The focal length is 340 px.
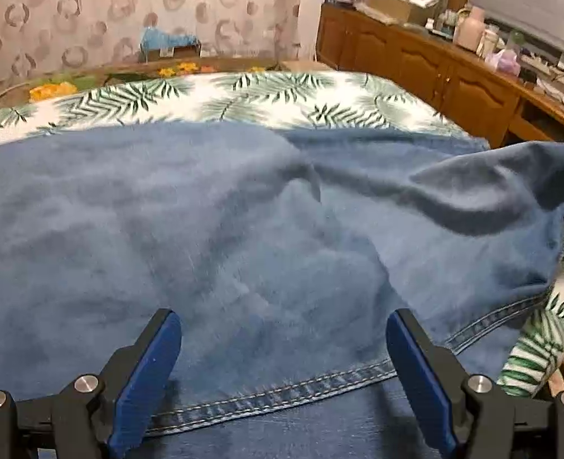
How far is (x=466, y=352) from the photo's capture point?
14.3 centimetres

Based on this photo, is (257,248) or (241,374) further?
(257,248)

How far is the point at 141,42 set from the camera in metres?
1.62

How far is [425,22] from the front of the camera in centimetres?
149.7

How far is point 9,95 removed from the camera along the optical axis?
886mm

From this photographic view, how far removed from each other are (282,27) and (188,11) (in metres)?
0.60

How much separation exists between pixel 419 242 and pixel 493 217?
0.215 feet

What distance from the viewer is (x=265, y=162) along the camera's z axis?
0.20 m

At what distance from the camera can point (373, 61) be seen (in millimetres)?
1687

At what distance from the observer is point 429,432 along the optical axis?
7.0 cm

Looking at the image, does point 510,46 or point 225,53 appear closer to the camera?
point 510,46

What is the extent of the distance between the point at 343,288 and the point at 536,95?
1.43m

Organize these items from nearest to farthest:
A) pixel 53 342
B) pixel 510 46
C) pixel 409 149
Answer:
pixel 53 342, pixel 409 149, pixel 510 46

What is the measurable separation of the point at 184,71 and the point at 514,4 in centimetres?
168.5

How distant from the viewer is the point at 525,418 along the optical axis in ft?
0.20

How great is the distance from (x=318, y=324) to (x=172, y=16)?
202.5 cm

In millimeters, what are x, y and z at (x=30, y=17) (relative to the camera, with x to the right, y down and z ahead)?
(-1339, -1124, 1197)

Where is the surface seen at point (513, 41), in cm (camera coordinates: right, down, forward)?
(118.3, -96.2, 127.0)

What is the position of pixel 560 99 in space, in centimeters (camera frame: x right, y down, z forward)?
(127.2, -59.4, 110.2)

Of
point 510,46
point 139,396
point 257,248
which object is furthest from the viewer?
point 510,46

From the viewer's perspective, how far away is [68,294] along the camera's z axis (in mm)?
130

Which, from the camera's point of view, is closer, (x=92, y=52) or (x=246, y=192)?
(x=246, y=192)

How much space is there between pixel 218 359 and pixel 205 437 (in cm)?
3.2
